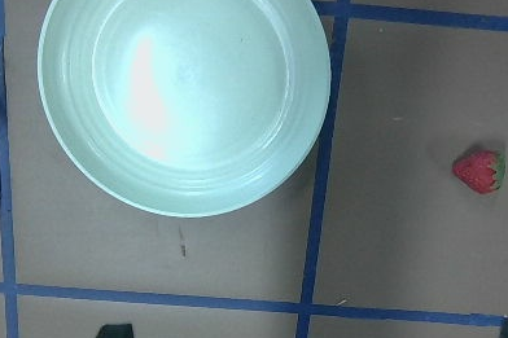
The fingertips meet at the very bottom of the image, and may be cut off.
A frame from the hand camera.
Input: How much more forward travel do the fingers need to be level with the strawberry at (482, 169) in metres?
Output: 0.283
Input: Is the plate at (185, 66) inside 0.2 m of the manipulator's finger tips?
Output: No
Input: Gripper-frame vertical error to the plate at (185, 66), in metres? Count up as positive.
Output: 0.066
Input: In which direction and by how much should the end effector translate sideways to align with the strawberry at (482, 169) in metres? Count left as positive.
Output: -0.133
